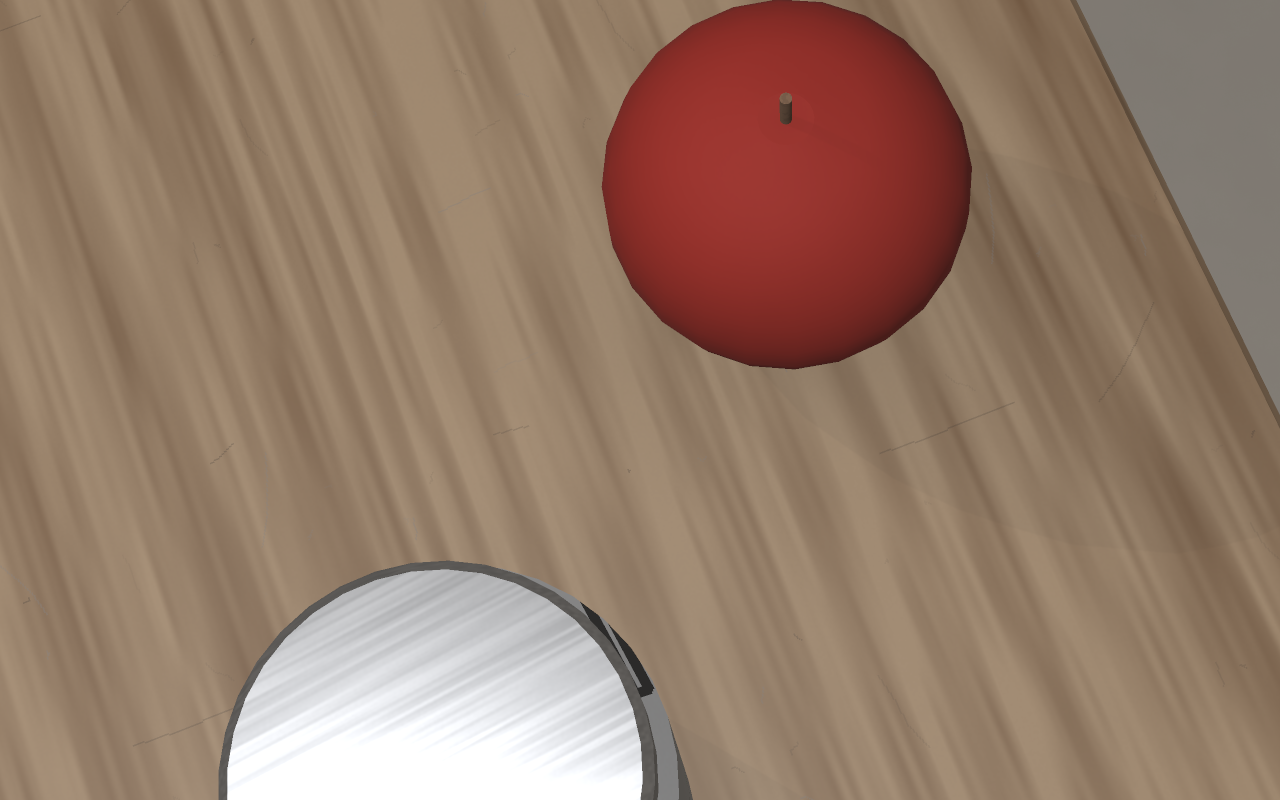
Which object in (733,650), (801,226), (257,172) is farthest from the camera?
(257,172)

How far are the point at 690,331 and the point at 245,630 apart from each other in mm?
123

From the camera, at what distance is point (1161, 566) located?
0.521 metres

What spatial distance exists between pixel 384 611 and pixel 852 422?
159 mm

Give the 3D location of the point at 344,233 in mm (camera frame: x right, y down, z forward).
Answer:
(-70, -39, 555)

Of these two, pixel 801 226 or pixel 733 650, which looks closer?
pixel 801 226

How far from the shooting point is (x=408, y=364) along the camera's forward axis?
545 millimetres

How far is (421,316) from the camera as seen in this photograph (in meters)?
0.548

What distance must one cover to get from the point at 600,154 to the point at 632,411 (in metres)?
0.064

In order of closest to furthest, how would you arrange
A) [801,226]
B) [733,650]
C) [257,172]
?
1. [801,226]
2. [733,650]
3. [257,172]

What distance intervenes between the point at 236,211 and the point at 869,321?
0.527 feet

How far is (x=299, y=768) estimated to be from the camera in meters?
0.403

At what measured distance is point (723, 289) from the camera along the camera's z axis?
485mm

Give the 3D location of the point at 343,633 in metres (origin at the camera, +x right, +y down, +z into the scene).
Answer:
(-0.051, 0.041, 0.409)

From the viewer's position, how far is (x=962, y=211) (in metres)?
0.498

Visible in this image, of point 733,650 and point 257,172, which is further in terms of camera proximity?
point 257,172

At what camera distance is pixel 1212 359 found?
21.02 inches

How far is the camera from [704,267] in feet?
1.587

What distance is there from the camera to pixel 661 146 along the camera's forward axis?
485 mm

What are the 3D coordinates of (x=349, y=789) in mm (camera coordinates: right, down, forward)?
(-49, 66, 401)

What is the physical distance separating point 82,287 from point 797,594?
0.183 metres

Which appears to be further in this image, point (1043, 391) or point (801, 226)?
point (1043, 391)

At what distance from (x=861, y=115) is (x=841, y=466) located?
9.0 cm
